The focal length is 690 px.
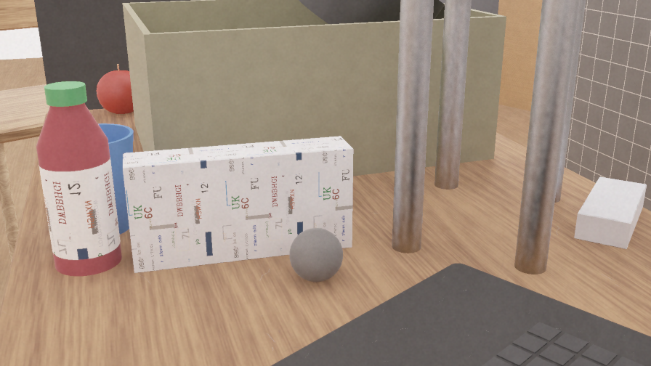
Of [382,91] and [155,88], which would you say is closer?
[155,88]

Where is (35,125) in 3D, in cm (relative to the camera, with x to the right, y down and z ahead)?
(-66.2, -13.2, 157.0)

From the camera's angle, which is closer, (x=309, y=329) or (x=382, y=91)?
(x=309, y=329)

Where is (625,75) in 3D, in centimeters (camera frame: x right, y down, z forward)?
(49.2, -17.7, 112.5)

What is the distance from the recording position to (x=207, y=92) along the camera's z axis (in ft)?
2.27

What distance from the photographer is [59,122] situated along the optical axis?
524 millimetres

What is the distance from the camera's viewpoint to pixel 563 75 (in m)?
0.50

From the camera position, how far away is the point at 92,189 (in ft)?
1.77

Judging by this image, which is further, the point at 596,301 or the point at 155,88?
the point at 155,88

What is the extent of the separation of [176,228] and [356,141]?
0.27 metres

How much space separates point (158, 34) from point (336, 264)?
293 mm

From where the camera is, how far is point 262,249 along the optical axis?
585mm

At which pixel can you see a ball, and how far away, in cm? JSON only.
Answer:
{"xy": [316, 255], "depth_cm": 52.6}

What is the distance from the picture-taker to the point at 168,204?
0.55m

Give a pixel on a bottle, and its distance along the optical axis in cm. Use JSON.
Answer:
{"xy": [78, 184], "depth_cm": 53.3}

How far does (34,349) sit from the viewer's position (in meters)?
0.46

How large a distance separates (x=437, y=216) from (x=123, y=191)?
11.74 inches

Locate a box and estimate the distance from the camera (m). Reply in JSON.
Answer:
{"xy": [235, 200], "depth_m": 0.564}

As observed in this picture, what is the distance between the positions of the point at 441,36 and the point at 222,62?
245 millimetres

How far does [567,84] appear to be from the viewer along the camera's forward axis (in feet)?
1.67
